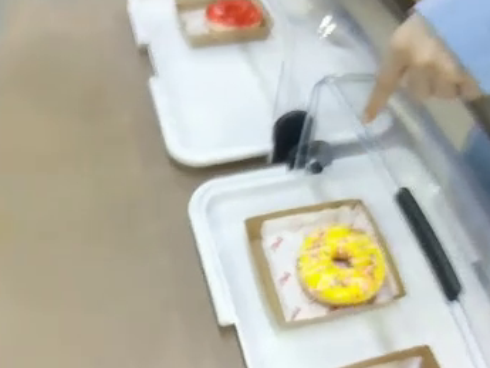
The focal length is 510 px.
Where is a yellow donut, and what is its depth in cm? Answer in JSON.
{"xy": [341, 267], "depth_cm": 54.1}
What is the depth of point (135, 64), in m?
0.755
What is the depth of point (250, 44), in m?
0.767
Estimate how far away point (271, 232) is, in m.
0.567
